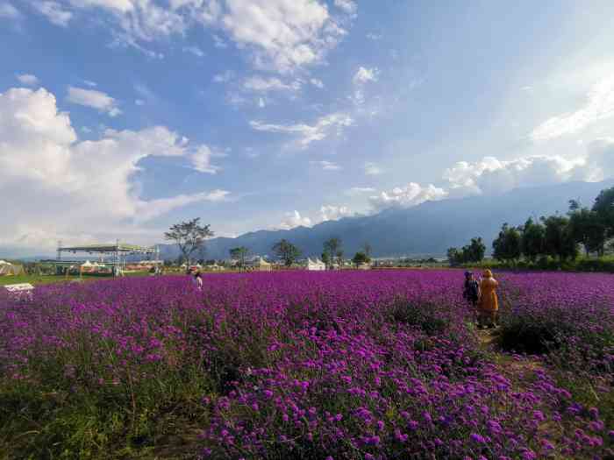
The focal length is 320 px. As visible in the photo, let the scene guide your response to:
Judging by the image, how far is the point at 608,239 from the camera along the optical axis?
24.9 metres

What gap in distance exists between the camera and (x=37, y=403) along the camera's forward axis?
2945mm

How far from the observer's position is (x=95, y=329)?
142 inches

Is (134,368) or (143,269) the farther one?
(143,269)

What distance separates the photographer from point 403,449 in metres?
1.67

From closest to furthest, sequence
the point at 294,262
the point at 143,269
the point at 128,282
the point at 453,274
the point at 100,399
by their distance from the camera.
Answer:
the point at 100,399, the point at 128,282, the point at 453,274, the point at 143,269, the point at 294,262

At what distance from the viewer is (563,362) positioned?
387 centimetres

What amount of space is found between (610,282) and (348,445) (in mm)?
12488

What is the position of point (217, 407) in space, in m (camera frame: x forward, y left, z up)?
(2.21, 0.62, -1.22)

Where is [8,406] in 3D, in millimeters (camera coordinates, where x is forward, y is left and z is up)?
(2924, 2705, -1597)

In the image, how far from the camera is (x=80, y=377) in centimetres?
293

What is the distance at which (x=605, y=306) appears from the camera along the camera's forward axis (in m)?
4.95

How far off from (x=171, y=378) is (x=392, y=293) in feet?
14.9

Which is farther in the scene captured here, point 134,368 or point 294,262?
point 294,262

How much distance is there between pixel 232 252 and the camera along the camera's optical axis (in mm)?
78875

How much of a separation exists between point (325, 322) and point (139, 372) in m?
2.69

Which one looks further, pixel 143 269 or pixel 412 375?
pixel 143 269

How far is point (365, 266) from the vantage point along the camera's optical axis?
6038 centimetres

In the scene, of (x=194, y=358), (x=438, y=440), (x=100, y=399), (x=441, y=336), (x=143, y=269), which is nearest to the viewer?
(x=438, y=440)

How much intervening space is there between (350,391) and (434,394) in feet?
1.92

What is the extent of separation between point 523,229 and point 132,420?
42103mm

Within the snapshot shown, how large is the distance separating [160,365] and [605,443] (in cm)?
346

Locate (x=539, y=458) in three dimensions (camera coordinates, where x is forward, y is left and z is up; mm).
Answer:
(1614, -1160, -1145)
